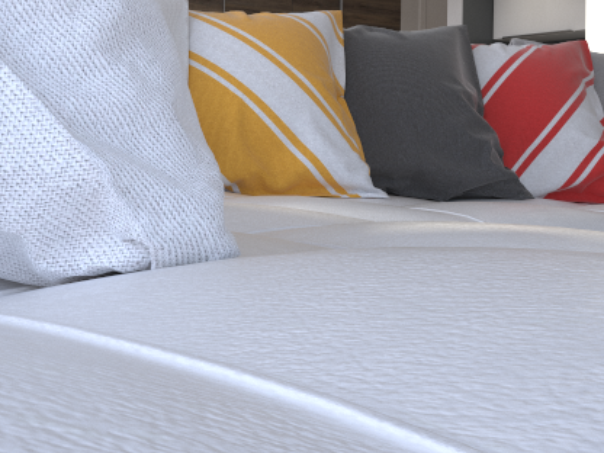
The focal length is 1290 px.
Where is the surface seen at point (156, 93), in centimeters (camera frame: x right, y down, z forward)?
(-7, -6, 60)

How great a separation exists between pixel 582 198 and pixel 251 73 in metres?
0.90

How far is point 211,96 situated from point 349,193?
1.07 ft

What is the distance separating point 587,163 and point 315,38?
0.72 meters

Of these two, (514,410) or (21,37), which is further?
(21,37)

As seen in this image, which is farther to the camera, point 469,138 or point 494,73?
point 494,73

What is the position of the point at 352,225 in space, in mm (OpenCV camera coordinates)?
(41, -1, 1059)

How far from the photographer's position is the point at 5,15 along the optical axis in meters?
0.57

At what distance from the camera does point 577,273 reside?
1.41 feet

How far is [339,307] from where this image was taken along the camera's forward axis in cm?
38

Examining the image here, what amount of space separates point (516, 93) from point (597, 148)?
0.22 m

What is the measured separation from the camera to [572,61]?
308 cm

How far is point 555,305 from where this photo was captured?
1.21ft

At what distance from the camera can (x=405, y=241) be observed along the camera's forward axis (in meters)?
0.95

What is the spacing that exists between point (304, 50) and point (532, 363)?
90.0 inches

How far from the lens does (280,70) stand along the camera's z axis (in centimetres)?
249

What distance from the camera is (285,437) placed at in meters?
0.24

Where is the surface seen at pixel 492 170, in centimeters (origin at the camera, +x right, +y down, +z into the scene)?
(40, -12, 271)

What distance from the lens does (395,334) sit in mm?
339

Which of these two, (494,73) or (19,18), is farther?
(494,73)

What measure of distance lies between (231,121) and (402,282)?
2.02m

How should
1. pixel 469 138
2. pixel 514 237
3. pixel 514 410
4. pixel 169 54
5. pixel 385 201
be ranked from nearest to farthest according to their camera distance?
pixel 514 410 → pixel 169 54 → pixel 514 237 → pixel 385 201 → pixel 469 138

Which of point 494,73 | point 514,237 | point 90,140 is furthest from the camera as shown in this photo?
point 494,73
